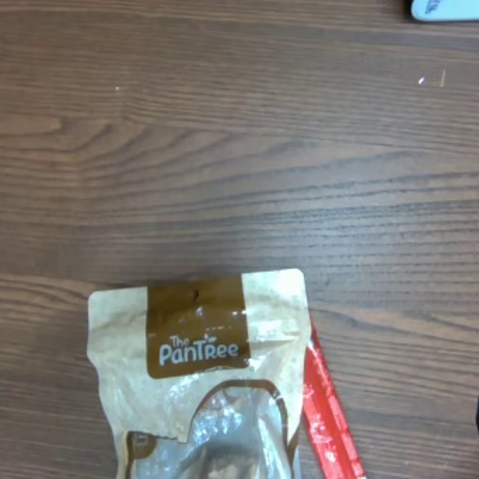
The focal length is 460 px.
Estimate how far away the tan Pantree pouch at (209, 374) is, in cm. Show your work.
Real span ≈ 14.2 cm
Edge pixels: (98, 374), (301, 374)
Span in pixels = 301 - 98 = 203 px
Distance from the camera = focal length * real span / span in pixels = 460 * 14.2 / 203 = 32.2 cm
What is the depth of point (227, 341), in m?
0.31
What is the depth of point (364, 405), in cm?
32.5
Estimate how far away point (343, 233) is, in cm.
33.7
